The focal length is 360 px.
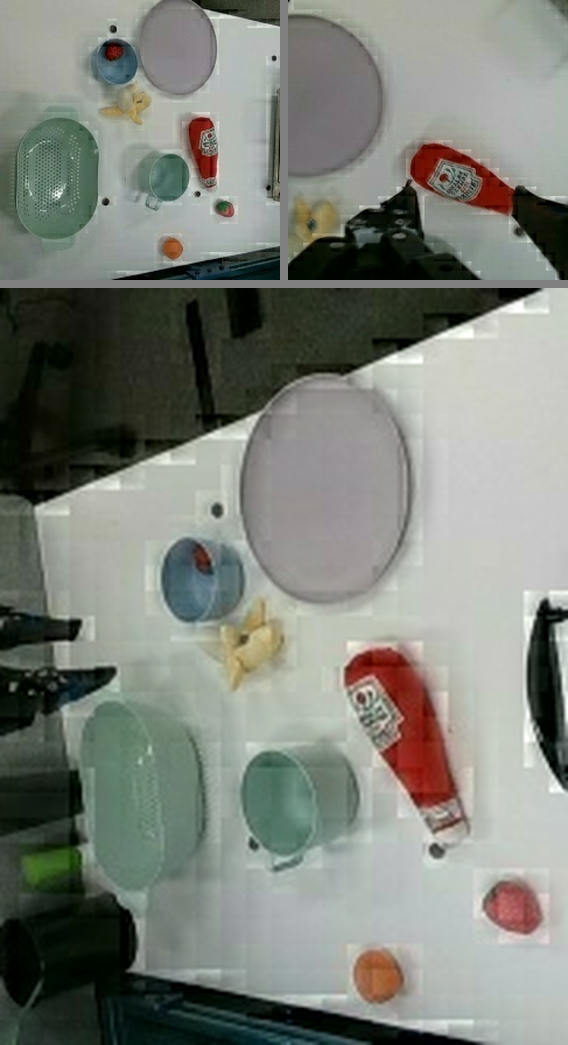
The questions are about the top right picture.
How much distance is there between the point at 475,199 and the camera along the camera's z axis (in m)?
0.54

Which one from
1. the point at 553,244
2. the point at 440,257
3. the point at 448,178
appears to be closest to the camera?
the point at 440,257

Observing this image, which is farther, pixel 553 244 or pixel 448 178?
pixel 448 178

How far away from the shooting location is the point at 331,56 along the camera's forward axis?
1.753 ft

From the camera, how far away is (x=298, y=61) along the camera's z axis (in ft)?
1.73

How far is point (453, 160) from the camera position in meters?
0.55

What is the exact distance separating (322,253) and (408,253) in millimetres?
24

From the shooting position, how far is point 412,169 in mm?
552

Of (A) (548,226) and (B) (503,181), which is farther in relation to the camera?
(B) (503,181)

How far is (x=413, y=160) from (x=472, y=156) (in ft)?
0.31

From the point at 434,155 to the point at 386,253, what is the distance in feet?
1.47

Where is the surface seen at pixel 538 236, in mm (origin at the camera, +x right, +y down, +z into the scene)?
(48, 42, 163)

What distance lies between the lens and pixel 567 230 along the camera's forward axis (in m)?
0.14

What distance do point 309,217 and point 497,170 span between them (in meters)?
0.30

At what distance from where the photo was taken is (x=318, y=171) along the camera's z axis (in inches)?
21.52

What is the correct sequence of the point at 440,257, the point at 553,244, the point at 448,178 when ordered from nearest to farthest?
the point at 440,257 < the point at 553,244 < the point at 448,178

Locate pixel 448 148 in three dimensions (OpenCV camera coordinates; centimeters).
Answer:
(3.1, 1.3, 55.5)

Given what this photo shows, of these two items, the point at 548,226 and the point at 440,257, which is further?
the point at 548,226

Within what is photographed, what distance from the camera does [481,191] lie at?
54.5 cm

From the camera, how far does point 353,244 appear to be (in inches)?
4.26

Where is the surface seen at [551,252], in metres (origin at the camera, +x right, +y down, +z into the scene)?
(0.049, 0.045, 0.150)

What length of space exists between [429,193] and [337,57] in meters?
0.25

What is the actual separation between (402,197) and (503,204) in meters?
0.43
